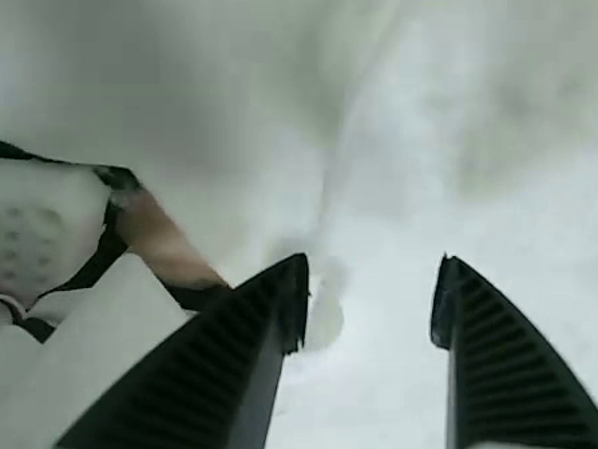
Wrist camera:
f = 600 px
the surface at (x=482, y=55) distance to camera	4.5 inches.
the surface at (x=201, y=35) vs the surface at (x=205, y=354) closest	The surface at (x=205, y=354).
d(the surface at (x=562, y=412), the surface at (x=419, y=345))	2.9 inches.
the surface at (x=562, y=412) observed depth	3.4 inches.
